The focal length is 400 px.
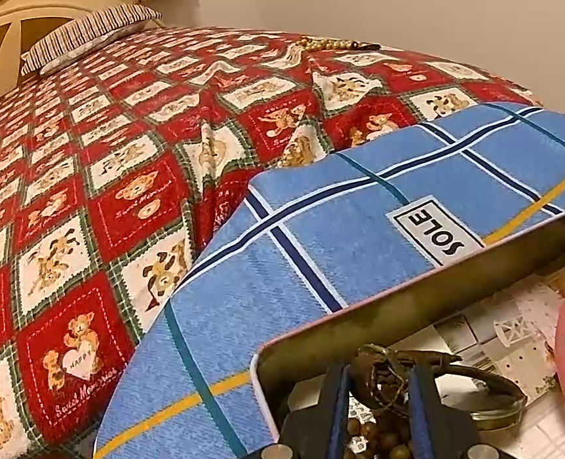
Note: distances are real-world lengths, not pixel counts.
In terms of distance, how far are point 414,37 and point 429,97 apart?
1256mm

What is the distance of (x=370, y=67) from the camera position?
0.46 m

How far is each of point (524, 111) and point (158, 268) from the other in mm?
323

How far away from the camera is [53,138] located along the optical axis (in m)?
0.61

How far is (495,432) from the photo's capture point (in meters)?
0.13

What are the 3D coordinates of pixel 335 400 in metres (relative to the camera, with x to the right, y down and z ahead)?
(0.012, 0.043, 0.095)

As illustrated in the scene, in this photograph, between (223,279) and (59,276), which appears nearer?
(223,279)

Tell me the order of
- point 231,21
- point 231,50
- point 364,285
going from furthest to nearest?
point 231,21 > point 231,50 > point 364,285

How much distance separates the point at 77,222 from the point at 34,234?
58mm

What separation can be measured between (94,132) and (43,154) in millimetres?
104

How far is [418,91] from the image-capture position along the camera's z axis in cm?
40.1

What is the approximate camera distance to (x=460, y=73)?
46.4 centimetres

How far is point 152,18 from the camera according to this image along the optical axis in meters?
1.52

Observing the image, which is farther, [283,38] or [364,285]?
[283,38]

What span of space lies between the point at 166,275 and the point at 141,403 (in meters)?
0.11

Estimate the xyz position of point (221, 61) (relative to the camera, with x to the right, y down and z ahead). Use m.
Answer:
(-0.112, -0.281, 0.633)

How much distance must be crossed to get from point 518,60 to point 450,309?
4.266 ft

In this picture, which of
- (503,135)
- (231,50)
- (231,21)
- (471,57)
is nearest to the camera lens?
(503,135)

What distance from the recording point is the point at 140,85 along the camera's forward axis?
0.70m

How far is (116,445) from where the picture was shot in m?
0.16

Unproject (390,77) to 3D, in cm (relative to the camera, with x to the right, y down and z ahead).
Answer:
(11.4, -17.5, 42.4)

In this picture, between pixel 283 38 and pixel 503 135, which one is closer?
pixel 503 135

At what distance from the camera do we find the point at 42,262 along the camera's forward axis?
0.30 m
